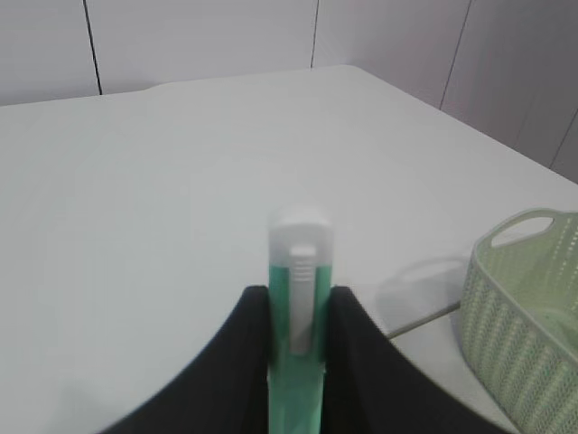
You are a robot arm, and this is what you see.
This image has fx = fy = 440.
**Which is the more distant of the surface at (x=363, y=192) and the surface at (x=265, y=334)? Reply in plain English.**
My answer is the surface at (x=363, y=192).

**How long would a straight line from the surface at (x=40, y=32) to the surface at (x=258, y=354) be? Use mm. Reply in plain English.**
Around 701 millimetres, point to point.

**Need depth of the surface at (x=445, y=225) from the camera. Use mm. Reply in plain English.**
482 millimetres.

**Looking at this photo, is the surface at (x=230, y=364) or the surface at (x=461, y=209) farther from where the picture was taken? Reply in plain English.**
I'd go with the surface at (x=461, y=209).

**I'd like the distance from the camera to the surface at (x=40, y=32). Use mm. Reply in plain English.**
633 millimetres.

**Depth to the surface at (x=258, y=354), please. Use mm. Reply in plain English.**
It's roughly 87 millimetres from the lens.

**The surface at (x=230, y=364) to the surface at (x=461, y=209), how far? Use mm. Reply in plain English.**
About 476 millimetres.

